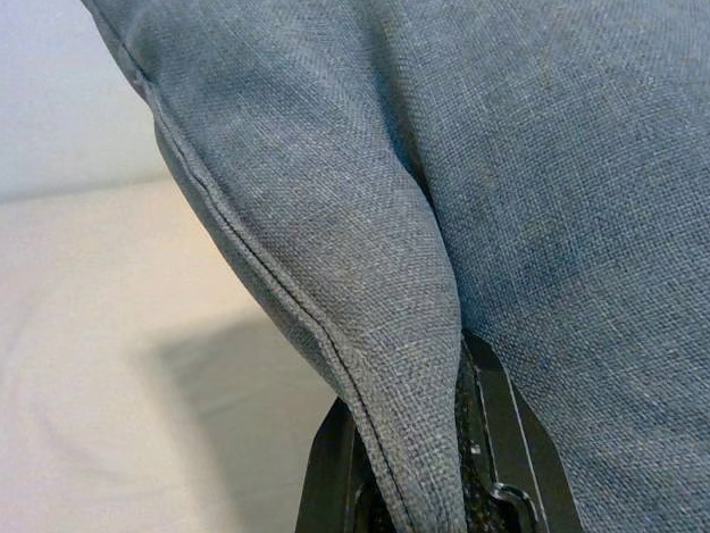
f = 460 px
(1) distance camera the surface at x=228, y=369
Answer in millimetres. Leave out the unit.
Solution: 468
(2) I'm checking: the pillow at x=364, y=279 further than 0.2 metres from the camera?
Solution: no
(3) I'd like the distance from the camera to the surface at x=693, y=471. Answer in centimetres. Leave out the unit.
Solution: 7.8
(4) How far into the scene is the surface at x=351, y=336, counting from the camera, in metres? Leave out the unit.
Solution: 0.075
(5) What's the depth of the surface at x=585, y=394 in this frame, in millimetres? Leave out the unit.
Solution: 88
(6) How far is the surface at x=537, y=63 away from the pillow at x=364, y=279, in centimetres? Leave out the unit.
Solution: 6.5
